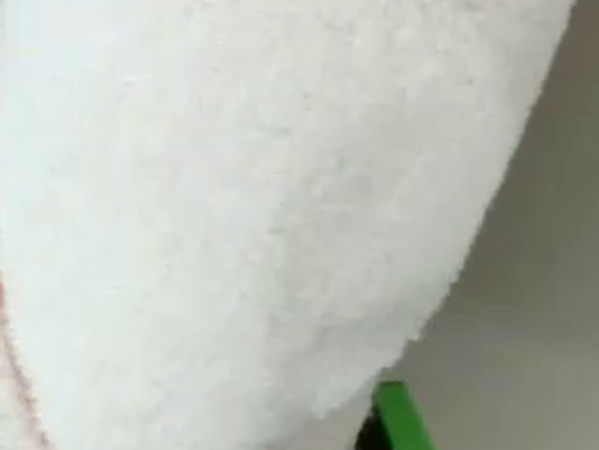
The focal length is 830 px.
Between the surface at column 473, row 444 and the surface at column 51, row 8, the greater distance from the camera belongs to the surface at column 473, row 444.
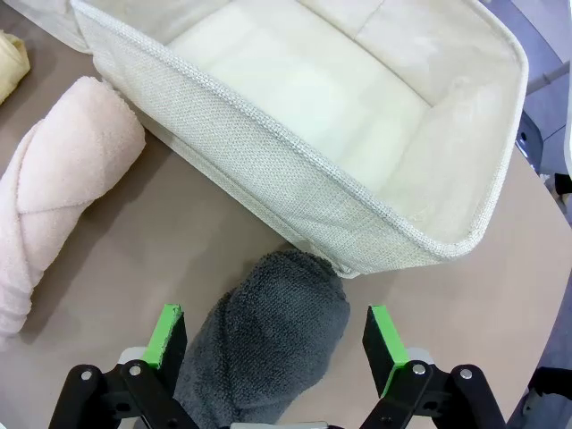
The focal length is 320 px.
Between the surface at column 83, row 185 and the surface at column 544, row 63, the greater distance from the camera belongs to the surface at column 544, row 63.
